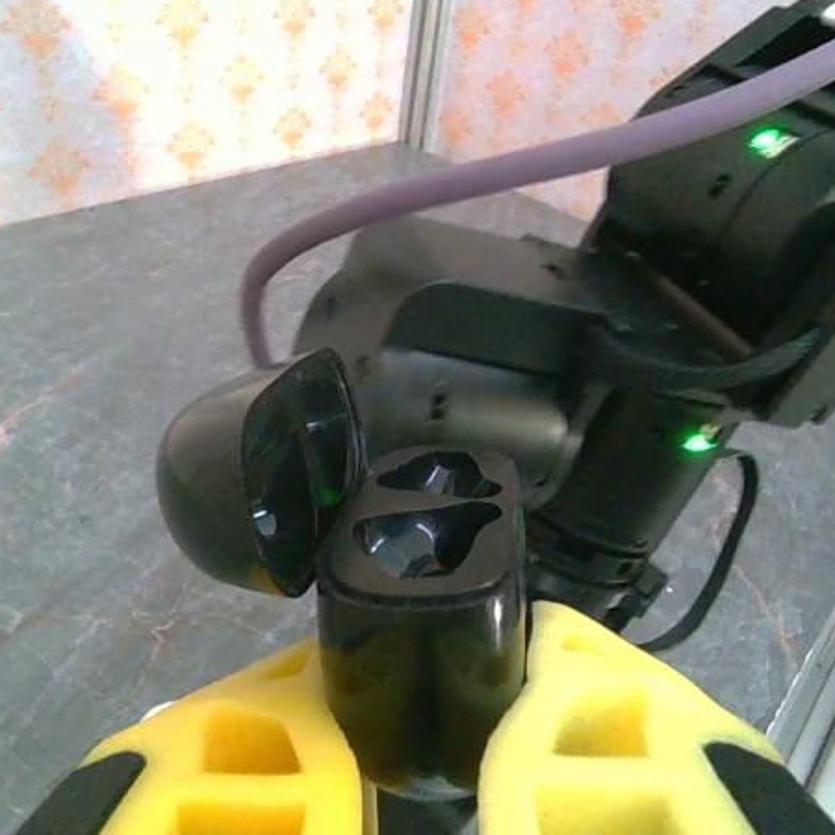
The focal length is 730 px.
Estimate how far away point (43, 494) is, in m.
0.411
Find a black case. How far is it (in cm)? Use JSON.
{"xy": [420, 594], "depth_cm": 6.6}
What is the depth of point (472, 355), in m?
0.163
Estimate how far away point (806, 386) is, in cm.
16.6
